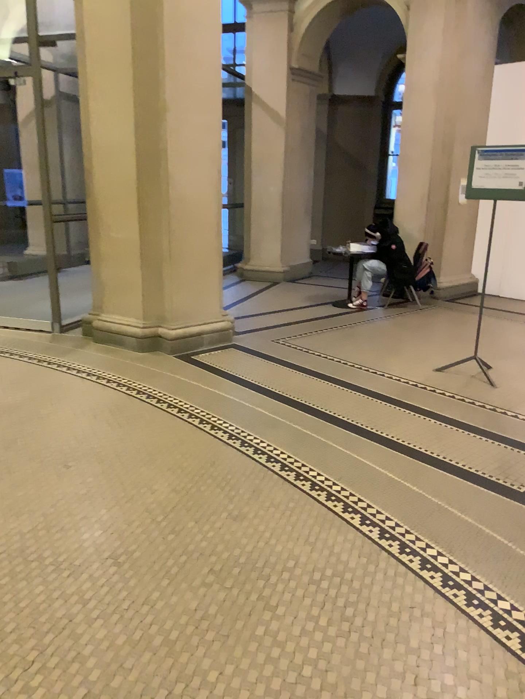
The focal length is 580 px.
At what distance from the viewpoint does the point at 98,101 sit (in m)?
4.95

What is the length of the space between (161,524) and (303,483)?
78 centimetres

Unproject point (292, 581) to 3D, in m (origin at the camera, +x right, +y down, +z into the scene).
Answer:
(0.12, 0.94, 2.28)

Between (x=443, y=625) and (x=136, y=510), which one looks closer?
(x=443, y=625)

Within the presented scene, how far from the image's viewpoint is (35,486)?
2.93 meters

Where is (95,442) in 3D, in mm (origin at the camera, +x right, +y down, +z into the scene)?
(-981, 596, 3436)

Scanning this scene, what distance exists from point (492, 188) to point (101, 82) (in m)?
3.32

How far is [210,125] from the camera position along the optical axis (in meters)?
4.98

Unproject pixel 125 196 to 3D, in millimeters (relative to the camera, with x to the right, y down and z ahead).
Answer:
(-1157, -1241, 4953)

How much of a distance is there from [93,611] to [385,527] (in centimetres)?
130

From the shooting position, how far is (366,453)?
3.37 meters

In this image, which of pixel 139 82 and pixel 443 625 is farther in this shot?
pixel 139 82

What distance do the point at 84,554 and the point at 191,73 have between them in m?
3.96

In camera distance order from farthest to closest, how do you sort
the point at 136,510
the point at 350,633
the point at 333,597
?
the point at 136,510
the point at 333,597
the point at 350,633

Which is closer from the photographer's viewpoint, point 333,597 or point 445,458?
point 333,597

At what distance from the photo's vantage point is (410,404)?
162 inches

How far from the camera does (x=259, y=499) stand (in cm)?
286

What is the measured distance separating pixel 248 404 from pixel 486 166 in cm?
257

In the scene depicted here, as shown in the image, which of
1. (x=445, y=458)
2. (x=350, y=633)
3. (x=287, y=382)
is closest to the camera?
(x=350, y=633)

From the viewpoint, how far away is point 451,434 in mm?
3631

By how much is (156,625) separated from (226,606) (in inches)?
10.4

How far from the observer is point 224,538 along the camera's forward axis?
8.36 ft

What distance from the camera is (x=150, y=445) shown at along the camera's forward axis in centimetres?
343
